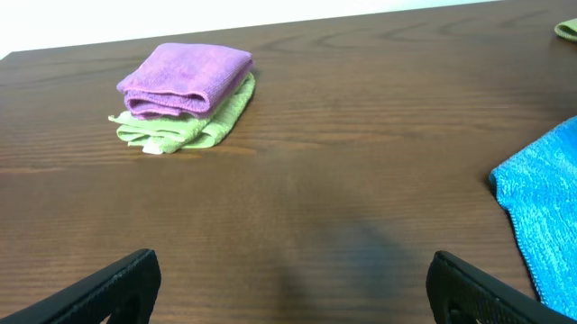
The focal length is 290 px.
Increasing the gripper's distance from the lime-green cloth at (169,133) requires a lateral move to the right.
In image terms, the vertical direction the lime-green cloth at (169,133) must move to reach the purple cloth at (189,75) is up.
The vertical direction in the picture that takes the purple cloth at (189,75) to the blue cloth at (534,179) is down.
direction to move the blue cloth at (534,179) to reach the purple cloth at (189,75), left or right: left
